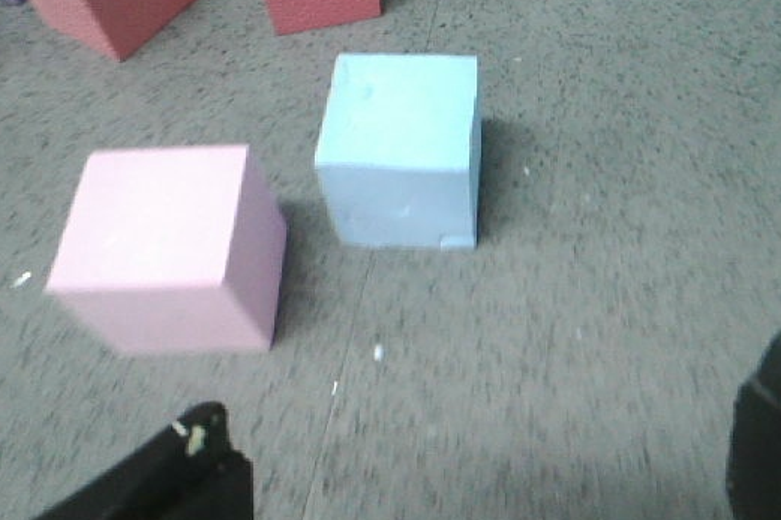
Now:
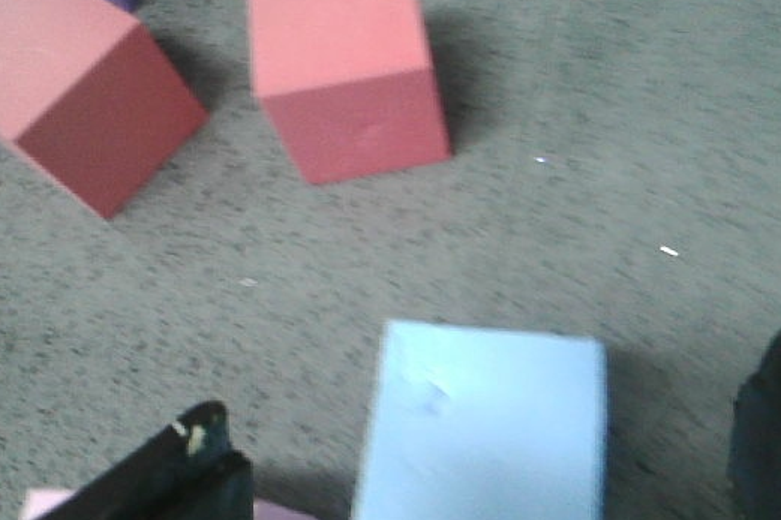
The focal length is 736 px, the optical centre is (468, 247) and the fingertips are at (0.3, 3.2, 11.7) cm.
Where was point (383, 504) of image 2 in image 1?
[333, 141]
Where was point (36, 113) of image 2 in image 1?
out of view
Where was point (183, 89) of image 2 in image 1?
out of view
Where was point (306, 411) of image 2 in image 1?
[276, 167]
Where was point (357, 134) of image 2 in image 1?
out of view
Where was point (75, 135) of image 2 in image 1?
out of view
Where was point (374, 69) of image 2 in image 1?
out of view
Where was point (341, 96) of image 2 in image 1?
out of view
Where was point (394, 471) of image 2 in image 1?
[340, 127]
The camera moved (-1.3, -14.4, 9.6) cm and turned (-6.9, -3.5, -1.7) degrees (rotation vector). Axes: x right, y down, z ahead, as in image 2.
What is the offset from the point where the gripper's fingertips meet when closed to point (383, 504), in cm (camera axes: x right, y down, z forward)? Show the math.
Match in image 1: (333, 141)
Lens distortion: small
Corrected for the turn = (333, 141) rotated by (6.9, 3.5, 1.7) degrees = (381, 46)
Parallax in y = 46 - 504 = -458 px
Pixels from centre = 46 - 247 = -201 px
Depth = (focal length · move down - pixels from centre · move ahead) / parallax = (736 · (-14.4) - (-201) · 9.6) / (-458) = (-10598.4 - (-1929.6)) / (-458) = -8668.8 / (-458) = 18.9 cm
Right of the camera = (x - centre x) · depth / focal length = (383 - 468) · 18.9 / 736 = -2.2 cm
Down from the camera = (y - centre y) · depth / focal length = (504 - 247) · 18.9 / 736 = 6.6 cm
From the fingertips = (right, down, depth) - fingertips = (-2.2, 6.6, 18.9) - (0.3, 3.2, 11.7) = (-2.5, 3.4, 7.2) cm
Would the fingertips close on that exact spot? no
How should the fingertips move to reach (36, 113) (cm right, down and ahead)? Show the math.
Match in image 1: out of view, so can't triangulate
Depth ≈ 25.5 cm
Right of the camera ≈ -14.8 cm
Down from the camera ≈ -4.6 cm
From the fingertips = (right, down, depth) - fingertips = (-14.8, -4.6, 25.5) - (0.3, 3.2, 11.7) = (-15.1, -7.8, 13.8) cm
Would the fingertips close on that exact spot? no
